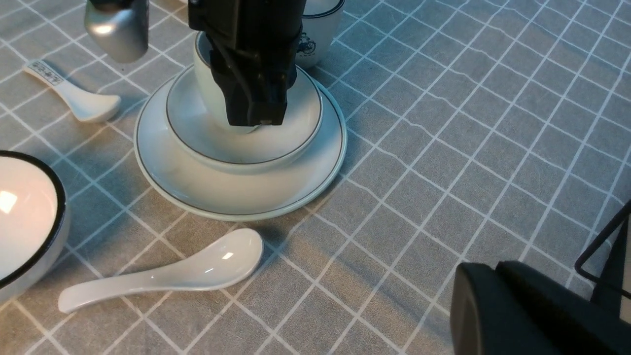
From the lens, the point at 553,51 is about 0.529 m away.
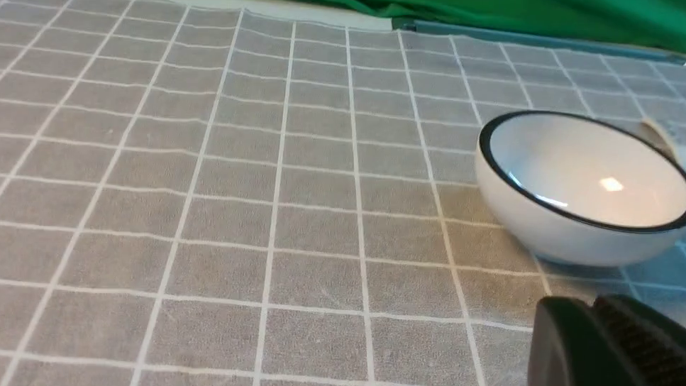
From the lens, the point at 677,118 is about 0.528 m away.
